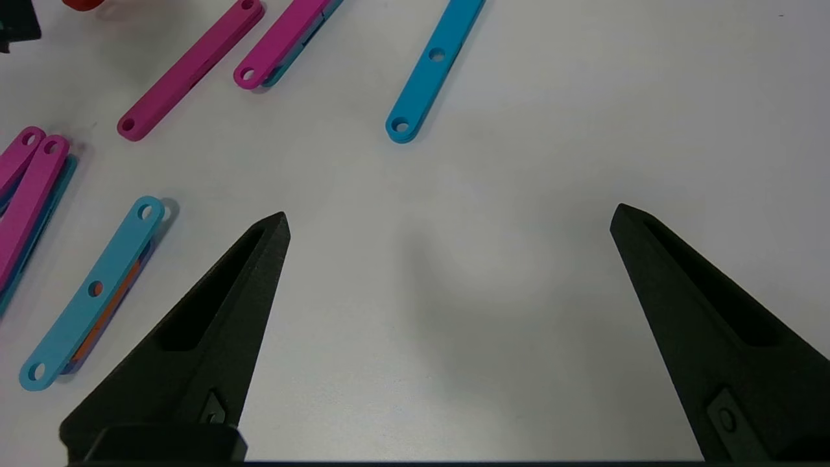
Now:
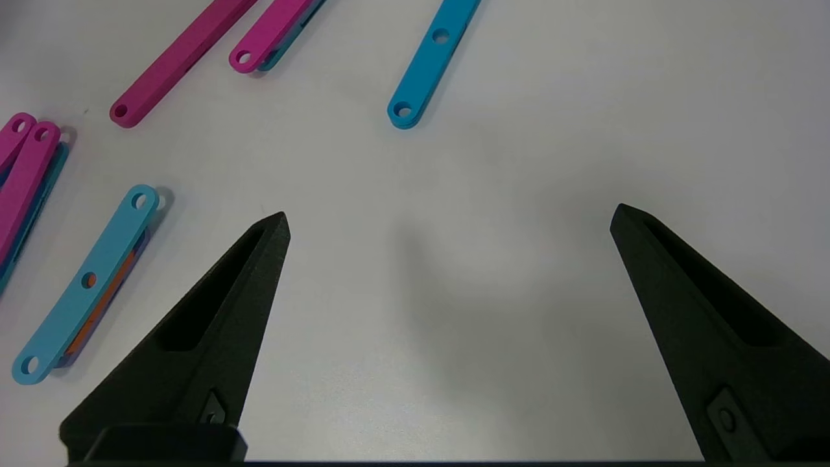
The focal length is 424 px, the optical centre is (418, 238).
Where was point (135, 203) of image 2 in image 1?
[141, 214]
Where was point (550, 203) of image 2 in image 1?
[541, 214]
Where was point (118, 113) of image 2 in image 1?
[125, 126]
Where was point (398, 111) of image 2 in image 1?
[396, 127]
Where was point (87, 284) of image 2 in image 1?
[93, 292]
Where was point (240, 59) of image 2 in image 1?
[244, 76]
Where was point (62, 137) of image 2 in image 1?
[71, 150]
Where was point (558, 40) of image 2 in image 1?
[549, 59]
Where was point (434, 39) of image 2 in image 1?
[431, 57]
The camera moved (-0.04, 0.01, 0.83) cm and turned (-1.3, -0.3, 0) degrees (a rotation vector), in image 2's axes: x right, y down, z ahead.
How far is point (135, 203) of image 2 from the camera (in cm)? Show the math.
In image 1: (141, 214)
Lens distortion: small
Corrected for the turn = (141, 214) rotated by (1.3, 0.3, 0) degrees = (144, 204)
Disparity in x = 144 - 135 = 9 px, too small to triangulate
Estimated depth ~ 23.9 cm
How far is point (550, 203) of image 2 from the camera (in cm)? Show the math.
In image 1: (541, 214)
Lens distortion: small
Corrected for the turn = (541, 214) rotated by (1.3, 0.3, 0) degrees = (544, 204)
Disparity in x = 544 - 550 = -6 px, too small to triangulate
Estimated depth ~ 21.0 cm
